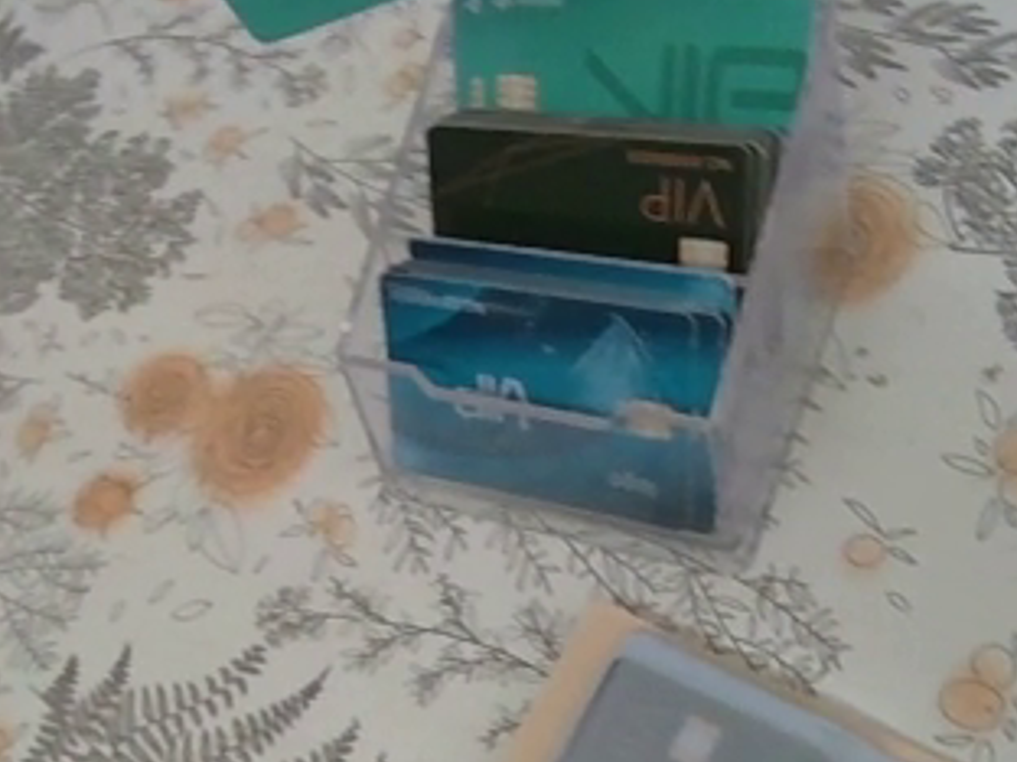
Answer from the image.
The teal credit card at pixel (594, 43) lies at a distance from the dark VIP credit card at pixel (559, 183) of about 37 mm.
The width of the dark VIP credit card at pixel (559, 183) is 30 mm.
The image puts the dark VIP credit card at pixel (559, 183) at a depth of 306 mm.
